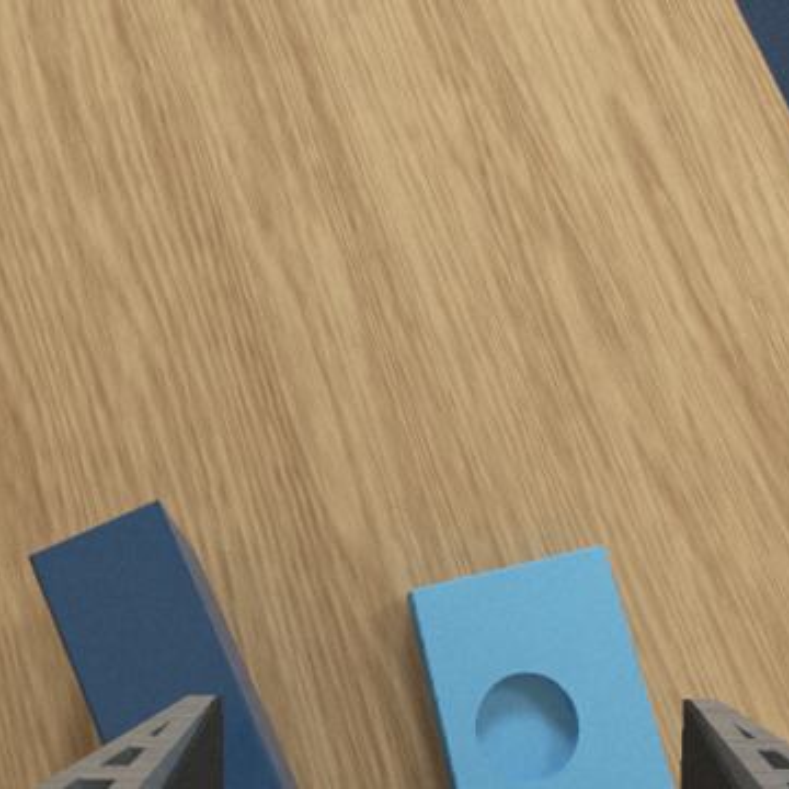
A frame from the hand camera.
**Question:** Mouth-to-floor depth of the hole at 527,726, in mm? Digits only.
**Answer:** 7

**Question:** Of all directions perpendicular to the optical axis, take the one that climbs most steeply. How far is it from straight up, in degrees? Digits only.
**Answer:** 72

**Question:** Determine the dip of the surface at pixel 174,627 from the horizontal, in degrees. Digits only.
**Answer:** 0

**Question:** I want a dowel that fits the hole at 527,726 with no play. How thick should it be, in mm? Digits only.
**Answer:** 24

